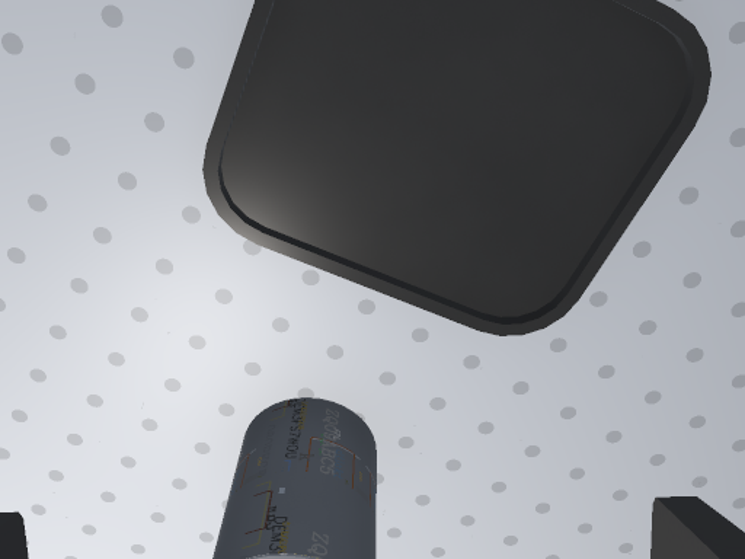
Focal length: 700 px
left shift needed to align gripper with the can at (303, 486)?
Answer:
Yes
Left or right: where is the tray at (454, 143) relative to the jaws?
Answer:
Right
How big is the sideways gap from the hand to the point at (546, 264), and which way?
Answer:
Right 3.4 in
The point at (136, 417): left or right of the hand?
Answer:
Left
